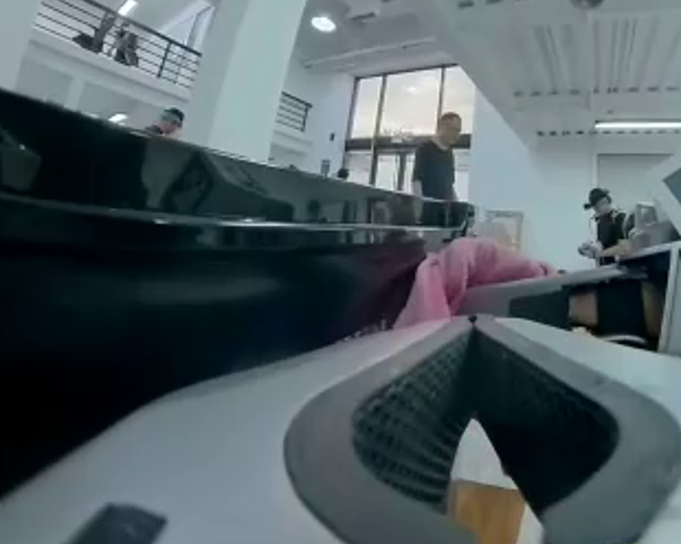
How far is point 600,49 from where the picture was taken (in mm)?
1853

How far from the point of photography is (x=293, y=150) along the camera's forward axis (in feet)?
23.382

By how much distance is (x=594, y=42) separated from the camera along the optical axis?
5.887 ft

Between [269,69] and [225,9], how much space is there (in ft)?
0.981

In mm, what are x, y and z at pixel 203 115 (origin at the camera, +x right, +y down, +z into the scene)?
(-445, -439, 976)

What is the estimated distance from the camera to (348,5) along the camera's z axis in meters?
4.934

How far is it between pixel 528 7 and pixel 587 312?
2596 mm

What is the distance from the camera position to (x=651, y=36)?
1.411 m

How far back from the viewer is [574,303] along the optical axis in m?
0.123

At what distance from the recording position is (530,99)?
125.50 inches

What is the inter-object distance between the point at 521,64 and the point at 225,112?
3.091m

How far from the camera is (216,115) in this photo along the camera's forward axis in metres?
0.924

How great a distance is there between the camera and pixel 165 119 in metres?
2.988

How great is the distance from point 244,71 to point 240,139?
20.9 cm

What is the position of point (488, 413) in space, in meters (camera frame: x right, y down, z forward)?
(0.044, 0.049, 0.104)

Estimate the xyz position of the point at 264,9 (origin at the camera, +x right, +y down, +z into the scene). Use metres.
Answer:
(-0.311, -0.798, 0.897)
